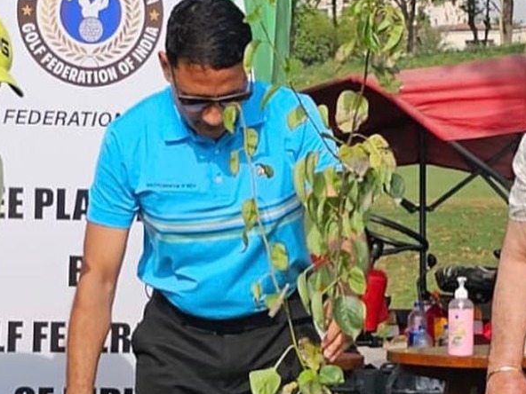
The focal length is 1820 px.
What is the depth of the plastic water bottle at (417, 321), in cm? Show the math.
Opposite edges: (417, 300), (423, 348)
True size ≈ 21.3 cm
Size in pixels = √((423 - 417)² + (348 - 300)²) = 48 px
Distance = focal length × true size / size in pixels = 1820 × 21.3 / 48 = 807.6 cm
